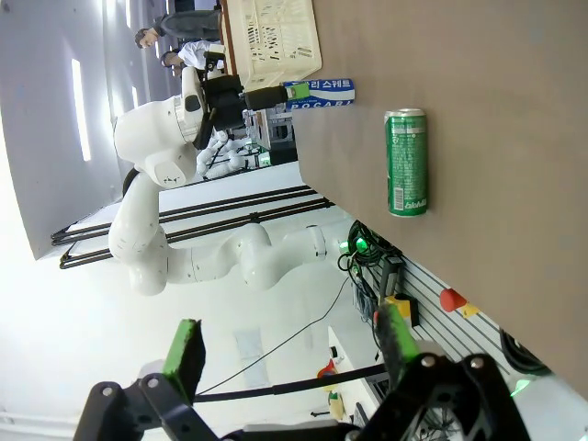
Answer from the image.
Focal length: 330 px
What's the camera depth reading for the point at (98, 101)?
[A] 309 cm
[B] 72 cm
[C] 35 cm
[D] 149 cm
A

What's the camera depth reading for the point at (559, 84)?
[A] 8 cm
[B] 18 cm
[C] 12 cm
B

What's the camera depth reading for the point at (28, 85)?
[A] 327 cm
[B] 172 cm
B

What's the camera depth reading for the point at (455, 37)?
[A] 41 cm
[B] 60 cm
[C] 29 cm
C

What's the camera depth reading for the point at (115, 176)?
[A] 172 cm
[B] 86 cm
[C] 344 cm
[D] 43 cm
C

What's the camera depth reading for the point at (208, 197)?
[A] 60 cm
[B] 328 cm
[C] 105 cm
[D] 186 cm
D

From where this photo was taken, how far away is the point at (131, 355)?
[A] 201 cm
[B] 406 cm
A

